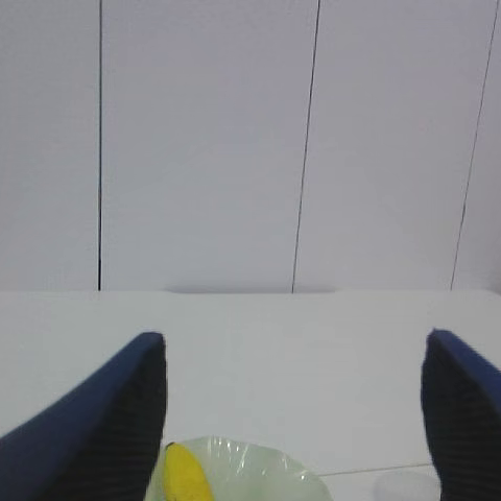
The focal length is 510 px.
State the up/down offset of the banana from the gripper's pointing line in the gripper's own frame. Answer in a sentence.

You need 27.9 centimeters down.

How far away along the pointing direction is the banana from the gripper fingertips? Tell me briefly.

23.7 centimeters in the pointing direction.

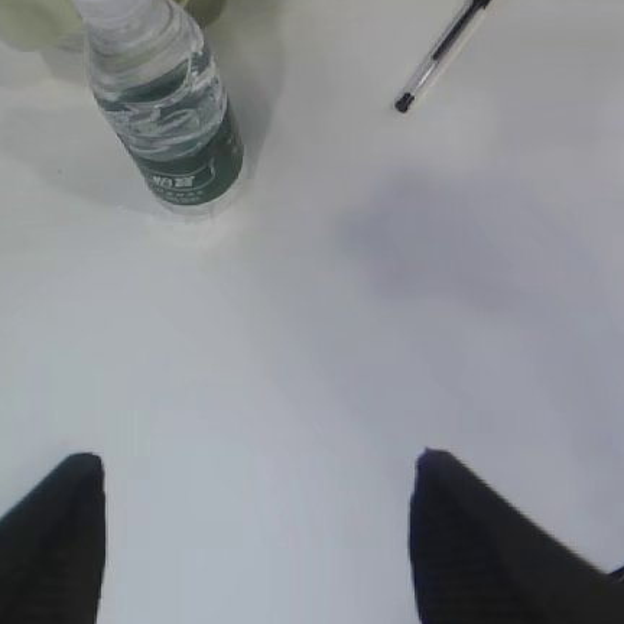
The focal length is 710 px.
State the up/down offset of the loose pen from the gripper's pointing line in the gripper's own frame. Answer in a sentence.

You need 6.8 centimeters up.

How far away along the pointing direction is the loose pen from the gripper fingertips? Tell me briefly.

35.8 centimeters in the pointing direction.

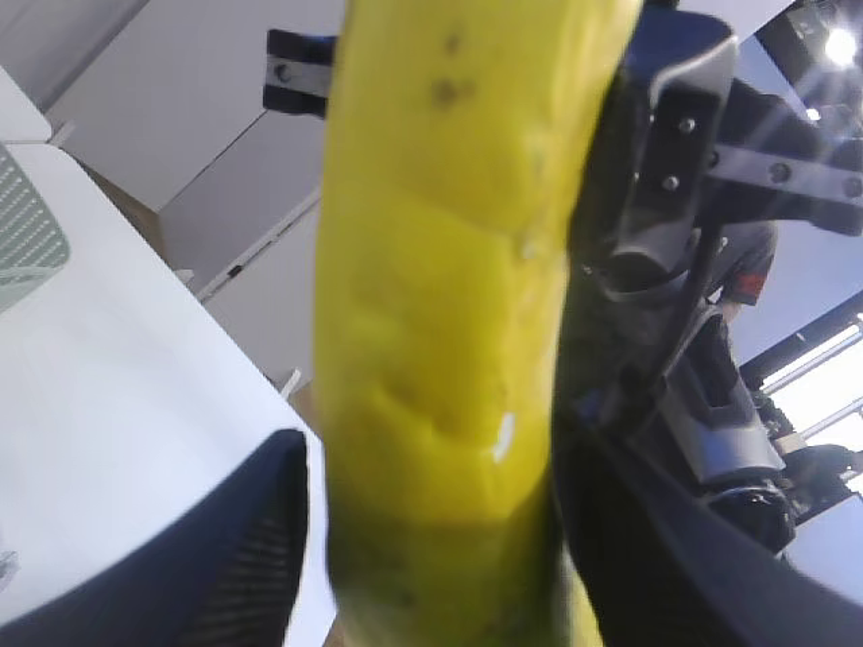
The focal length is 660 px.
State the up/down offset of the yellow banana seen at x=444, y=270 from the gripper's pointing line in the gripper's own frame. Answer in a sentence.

You need 4.5 centimeters up.

